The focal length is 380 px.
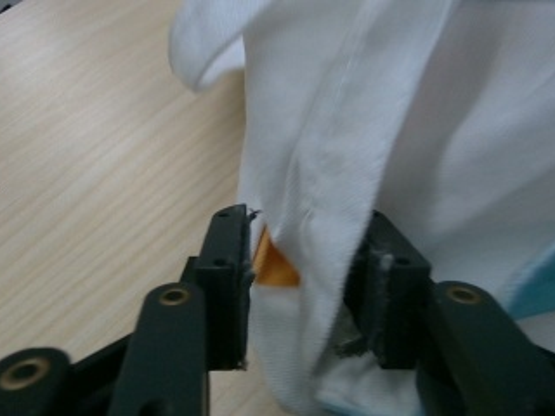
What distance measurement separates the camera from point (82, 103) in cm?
23.4

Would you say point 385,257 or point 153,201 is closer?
point 385,257

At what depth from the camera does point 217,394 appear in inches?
5.06

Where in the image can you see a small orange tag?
(273, 264)

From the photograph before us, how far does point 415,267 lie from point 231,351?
0.041 metres

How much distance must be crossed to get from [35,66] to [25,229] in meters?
0.153

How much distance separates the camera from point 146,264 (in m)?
0.161

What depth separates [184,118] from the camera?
20.9 cm

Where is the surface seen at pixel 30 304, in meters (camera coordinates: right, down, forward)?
(-0.109, 0.043, 0.160)

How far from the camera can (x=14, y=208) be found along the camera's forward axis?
193 mm

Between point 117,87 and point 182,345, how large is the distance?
0.729 feet

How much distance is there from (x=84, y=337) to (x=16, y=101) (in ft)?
0.621

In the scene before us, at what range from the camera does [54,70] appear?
261mm

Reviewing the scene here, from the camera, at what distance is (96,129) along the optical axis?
217 millimetres

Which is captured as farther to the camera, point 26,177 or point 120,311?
point 26,177

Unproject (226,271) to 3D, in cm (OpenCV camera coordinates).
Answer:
(-1.0, 1.3, 7.6)

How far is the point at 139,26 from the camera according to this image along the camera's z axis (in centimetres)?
27.4

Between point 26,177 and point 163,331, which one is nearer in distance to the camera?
point 163,331
